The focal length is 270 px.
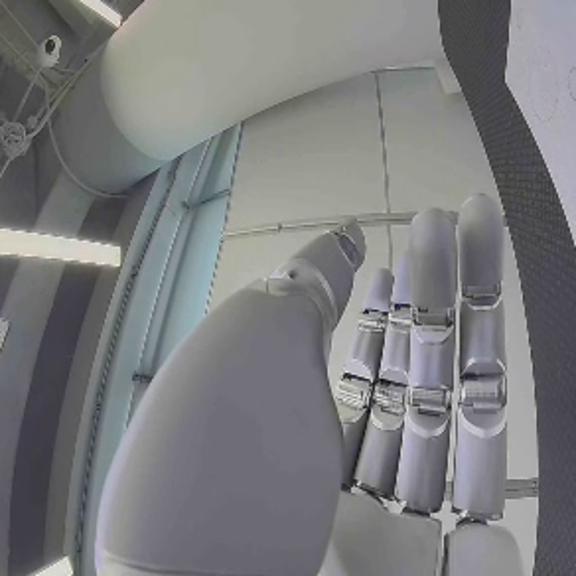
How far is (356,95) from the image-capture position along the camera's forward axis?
1355 mm

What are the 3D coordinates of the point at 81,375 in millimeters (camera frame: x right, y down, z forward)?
(-1266, 385, 1334)

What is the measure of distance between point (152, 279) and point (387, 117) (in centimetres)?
171.5

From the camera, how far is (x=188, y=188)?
7.216 ft

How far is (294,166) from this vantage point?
55.95 inches

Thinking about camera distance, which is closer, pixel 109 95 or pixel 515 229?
pixel 515 229

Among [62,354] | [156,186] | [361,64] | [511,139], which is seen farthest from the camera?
[156,186]

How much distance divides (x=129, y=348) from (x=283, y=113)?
1.556 m

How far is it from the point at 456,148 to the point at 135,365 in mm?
2087

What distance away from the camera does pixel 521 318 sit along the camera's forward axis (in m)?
0.745

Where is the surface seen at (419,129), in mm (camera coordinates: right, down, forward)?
(607, -621, 1124)

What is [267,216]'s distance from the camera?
1.423 m

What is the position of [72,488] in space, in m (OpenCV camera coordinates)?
(-1.264, 0.863, 1.077)

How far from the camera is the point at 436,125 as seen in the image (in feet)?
3.563

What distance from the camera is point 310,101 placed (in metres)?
1.510

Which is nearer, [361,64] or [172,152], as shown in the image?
[361,64]

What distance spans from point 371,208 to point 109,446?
1.832 m

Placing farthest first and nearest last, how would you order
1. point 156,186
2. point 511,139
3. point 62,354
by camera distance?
point 156,186, point 62,354, point 511,139

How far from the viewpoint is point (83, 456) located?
3.932 feet

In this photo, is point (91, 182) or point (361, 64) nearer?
point (361, 64)

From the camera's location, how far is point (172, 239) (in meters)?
2.042

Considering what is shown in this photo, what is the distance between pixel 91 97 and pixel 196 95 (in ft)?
2.143

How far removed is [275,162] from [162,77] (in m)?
0.704
